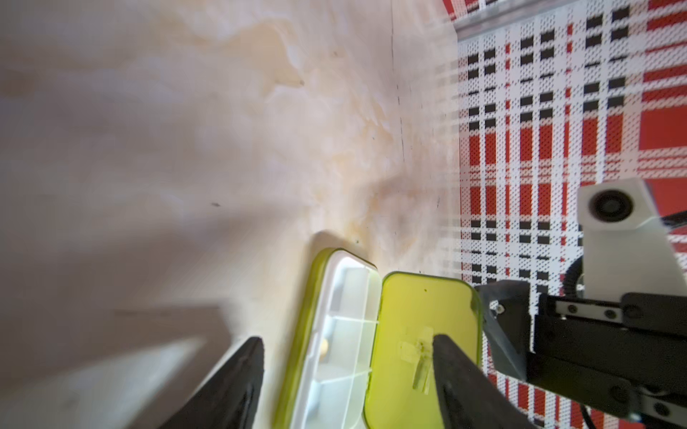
Operator: Sideways adjustment for the lime lid at x=419, y=315 in cm?
Robot: right: 5.2 centimeters
Operator: how much distance between gripper fingers and the white four-compartment tray at x=334, y=334
[cm]
Robot: 6.3 centimeters
Operator: Work out how far the lime lid at x=419, y=315 is from the camera's viewpoint. [cm]
Robot: 17.1 centimeters
